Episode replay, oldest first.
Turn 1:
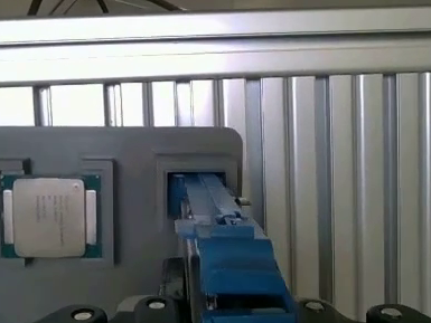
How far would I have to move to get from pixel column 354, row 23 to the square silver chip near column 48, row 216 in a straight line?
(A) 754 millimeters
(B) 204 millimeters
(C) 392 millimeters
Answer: (B)
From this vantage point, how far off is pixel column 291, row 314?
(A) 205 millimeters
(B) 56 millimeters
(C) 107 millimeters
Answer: (C)
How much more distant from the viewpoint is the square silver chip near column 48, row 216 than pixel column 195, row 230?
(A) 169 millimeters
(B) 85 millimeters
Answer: (B)
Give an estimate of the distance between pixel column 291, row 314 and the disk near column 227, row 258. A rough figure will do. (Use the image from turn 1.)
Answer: 22 millimeters.
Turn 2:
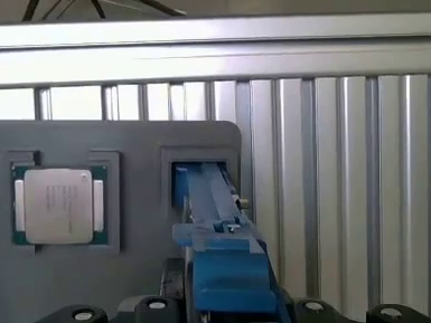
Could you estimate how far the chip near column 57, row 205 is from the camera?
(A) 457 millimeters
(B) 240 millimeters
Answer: (B)
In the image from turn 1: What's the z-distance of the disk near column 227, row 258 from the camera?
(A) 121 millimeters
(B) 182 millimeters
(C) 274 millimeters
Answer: (A)
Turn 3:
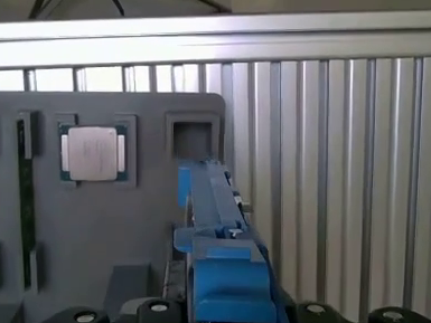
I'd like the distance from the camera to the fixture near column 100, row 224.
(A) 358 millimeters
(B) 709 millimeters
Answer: (A)
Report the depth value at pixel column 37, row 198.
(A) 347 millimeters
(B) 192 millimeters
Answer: (A)
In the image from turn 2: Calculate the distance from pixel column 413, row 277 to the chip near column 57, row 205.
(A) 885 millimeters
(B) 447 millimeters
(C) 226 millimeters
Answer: (C)
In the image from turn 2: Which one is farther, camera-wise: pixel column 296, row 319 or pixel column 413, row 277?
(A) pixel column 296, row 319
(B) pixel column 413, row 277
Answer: (B)
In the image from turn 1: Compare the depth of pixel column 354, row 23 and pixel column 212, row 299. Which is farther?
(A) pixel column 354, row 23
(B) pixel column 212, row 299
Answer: (A)
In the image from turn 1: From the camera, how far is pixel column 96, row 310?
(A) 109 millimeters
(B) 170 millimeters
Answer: (A)
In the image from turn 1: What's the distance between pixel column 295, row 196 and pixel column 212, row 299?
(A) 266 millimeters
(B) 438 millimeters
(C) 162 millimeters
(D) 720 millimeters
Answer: (C)
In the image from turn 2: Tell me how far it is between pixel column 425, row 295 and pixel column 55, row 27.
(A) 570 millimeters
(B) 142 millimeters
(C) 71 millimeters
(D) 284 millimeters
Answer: (D)
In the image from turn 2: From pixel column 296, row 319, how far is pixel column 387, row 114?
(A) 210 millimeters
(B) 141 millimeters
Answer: (A)
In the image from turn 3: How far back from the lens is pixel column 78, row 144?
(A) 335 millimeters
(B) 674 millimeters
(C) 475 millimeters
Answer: (A)
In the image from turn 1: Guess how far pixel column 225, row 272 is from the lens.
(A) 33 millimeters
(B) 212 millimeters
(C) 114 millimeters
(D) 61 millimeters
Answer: (C)
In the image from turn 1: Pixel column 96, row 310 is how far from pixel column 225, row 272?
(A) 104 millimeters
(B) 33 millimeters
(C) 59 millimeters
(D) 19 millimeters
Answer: (B)
